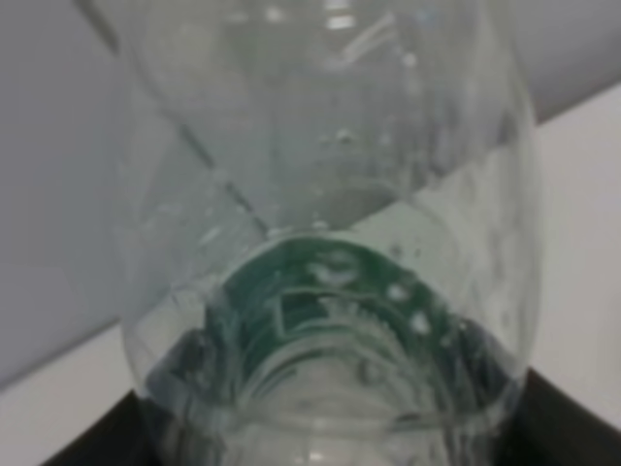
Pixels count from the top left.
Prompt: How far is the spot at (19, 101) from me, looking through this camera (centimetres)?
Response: 24.6 centimetres

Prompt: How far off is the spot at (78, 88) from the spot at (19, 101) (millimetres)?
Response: 24 millimetres

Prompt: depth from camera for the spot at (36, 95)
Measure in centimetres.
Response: 24.8 centimetres

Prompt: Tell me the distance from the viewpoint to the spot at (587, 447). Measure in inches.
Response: 3.1 inches

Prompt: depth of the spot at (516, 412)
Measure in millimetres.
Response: 88 millimetres

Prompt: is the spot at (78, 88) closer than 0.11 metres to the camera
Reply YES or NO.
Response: NO

